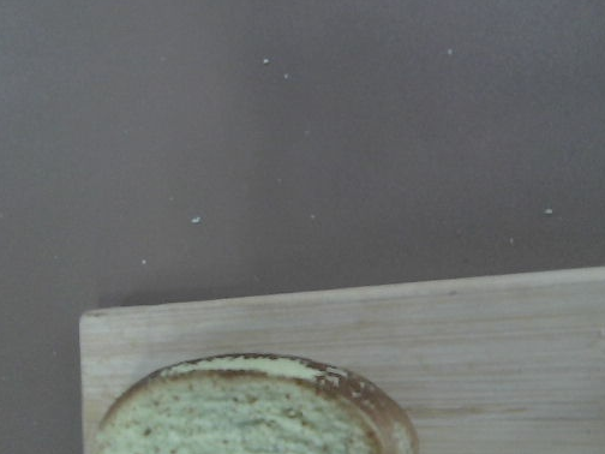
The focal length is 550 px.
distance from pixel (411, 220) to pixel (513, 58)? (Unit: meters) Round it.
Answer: 0.07 meters.
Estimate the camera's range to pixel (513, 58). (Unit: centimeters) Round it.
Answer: 19 centimeters.
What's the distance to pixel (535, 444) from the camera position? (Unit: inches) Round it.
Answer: 6 inches.
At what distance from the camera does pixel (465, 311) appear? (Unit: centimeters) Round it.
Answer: 17 centimeters.
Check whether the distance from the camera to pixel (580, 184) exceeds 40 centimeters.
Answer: Nope.
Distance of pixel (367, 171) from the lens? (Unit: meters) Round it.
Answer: 0.21 meters.
